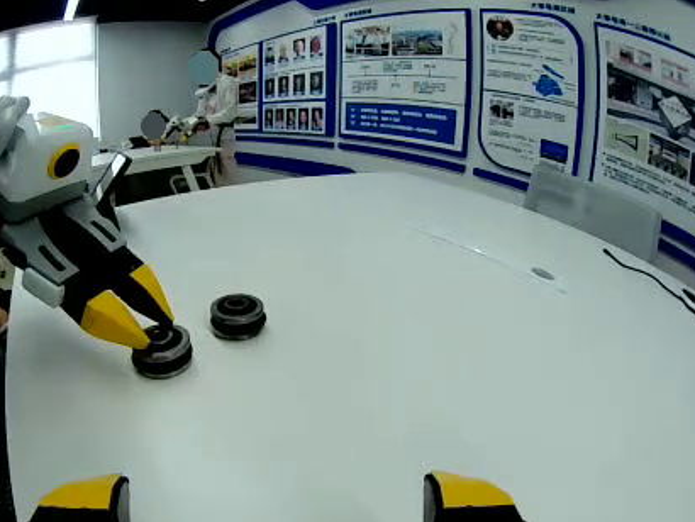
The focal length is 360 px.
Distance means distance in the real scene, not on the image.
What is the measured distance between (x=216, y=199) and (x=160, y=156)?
1462mm

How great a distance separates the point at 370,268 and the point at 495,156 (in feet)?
6.833

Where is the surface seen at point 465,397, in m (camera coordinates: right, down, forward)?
(0.083, 0.088, 0.223)

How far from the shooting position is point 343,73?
273.9 cm

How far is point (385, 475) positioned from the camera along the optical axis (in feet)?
0.523

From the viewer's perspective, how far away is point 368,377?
0.234 m

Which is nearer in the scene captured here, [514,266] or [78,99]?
[514,266]

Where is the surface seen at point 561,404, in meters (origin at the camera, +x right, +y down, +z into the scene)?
(0.168, 0.098, 0.222)

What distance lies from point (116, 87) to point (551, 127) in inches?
165.06

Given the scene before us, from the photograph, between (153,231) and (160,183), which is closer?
(153,231)

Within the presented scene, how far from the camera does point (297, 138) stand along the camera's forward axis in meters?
3.328

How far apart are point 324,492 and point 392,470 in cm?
3.9

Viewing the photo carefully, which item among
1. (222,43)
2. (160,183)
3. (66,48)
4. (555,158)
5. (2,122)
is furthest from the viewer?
(222,43)

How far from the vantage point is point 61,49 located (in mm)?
2515

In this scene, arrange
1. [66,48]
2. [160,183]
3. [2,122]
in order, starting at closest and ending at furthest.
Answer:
[2,122] → [160,183] → [66,48]

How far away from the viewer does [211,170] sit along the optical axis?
2253mm

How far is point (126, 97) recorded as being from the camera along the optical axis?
3288 millimetres

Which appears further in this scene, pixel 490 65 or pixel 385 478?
pixel 490 65

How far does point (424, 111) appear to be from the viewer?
2.379m

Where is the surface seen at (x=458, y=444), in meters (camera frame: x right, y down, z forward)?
(0.069, 0.103, 0.183)

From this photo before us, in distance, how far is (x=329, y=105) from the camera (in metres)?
2.952

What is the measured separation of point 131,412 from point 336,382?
132 mm

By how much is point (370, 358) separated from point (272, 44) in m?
3.770
